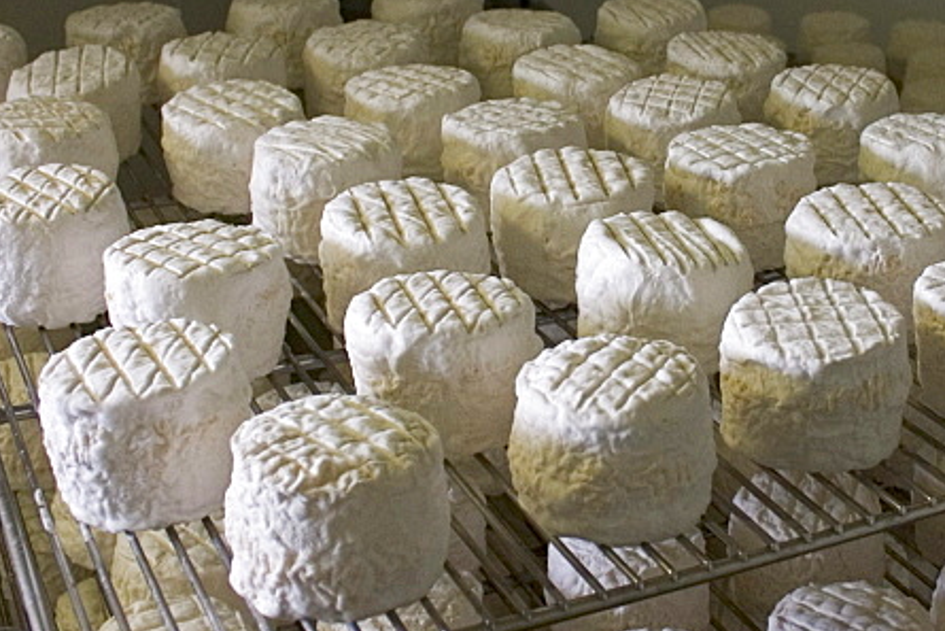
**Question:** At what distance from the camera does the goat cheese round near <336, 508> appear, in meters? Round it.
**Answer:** 0.77m.

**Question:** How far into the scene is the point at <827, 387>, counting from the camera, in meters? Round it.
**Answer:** 0.86m.

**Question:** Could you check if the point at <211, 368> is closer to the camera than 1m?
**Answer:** Yep.

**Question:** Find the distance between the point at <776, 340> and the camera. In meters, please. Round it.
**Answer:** 0.87m.

